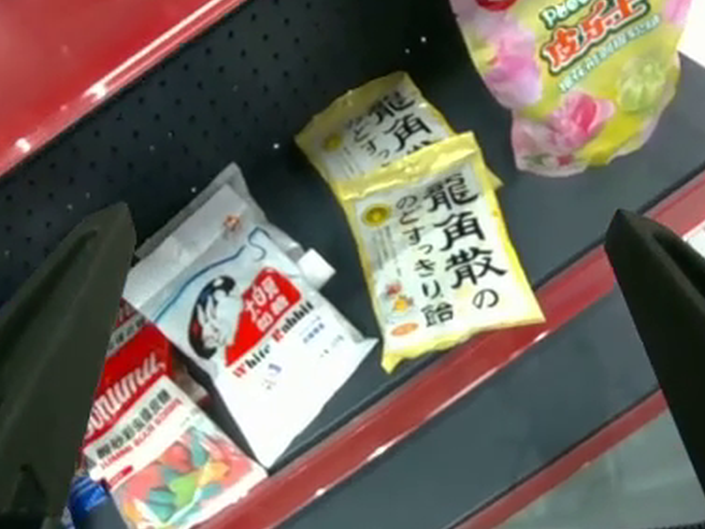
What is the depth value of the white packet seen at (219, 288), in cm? 54.3cm
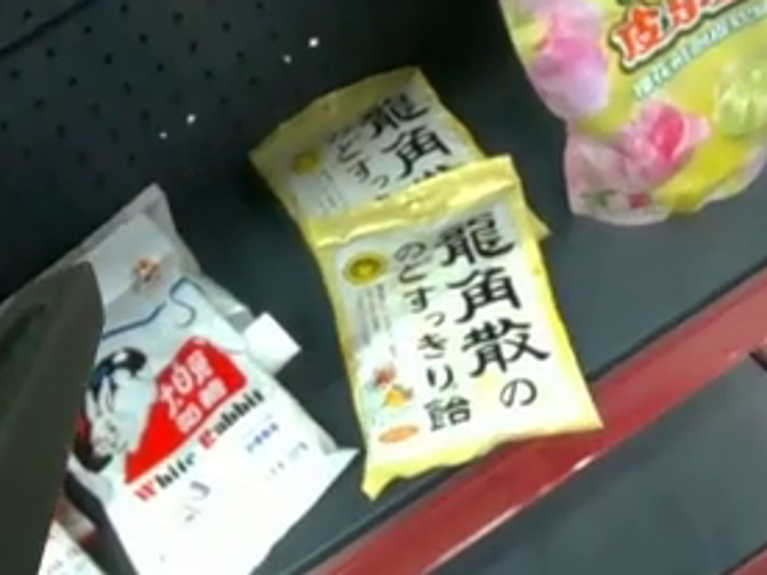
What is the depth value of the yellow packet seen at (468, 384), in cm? 49.9cm
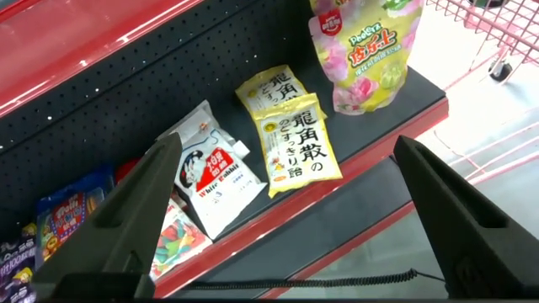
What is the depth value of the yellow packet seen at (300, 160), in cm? 49.5cm
